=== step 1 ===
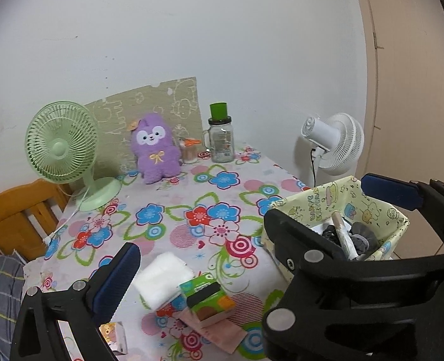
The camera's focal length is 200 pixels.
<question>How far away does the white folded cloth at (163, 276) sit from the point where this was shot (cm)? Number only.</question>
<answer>26.3</answer>
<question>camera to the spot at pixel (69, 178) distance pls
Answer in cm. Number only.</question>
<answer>39.6</answer>
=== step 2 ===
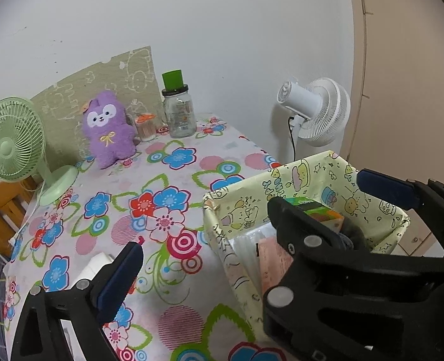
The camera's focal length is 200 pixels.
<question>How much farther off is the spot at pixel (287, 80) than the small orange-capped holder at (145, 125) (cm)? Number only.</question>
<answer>21.5</answer>
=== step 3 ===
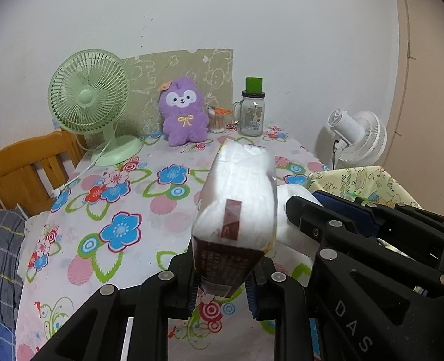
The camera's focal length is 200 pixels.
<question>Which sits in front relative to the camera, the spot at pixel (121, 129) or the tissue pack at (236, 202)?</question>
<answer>tissue pack at (236, 202)</answer>
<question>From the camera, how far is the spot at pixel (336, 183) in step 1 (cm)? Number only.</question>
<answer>30.1</answer>
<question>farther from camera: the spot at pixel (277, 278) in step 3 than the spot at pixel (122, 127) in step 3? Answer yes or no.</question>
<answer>no</answer>
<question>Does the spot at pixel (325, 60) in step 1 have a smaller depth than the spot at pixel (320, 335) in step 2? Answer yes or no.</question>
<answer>no</answer>
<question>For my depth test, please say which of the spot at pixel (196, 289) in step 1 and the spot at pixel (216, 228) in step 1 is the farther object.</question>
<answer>spot at pixel (216, 228) in step 1</answer>
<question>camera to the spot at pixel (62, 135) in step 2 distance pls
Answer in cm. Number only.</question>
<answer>46.5</answer>
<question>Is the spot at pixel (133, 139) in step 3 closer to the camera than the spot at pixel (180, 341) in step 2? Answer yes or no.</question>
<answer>no</answer>
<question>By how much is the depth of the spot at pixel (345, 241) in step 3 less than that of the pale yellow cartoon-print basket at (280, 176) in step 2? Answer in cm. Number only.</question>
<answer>15.9</answer>
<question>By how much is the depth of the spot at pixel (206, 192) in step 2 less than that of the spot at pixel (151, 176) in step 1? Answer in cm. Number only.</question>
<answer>20.2</answer>
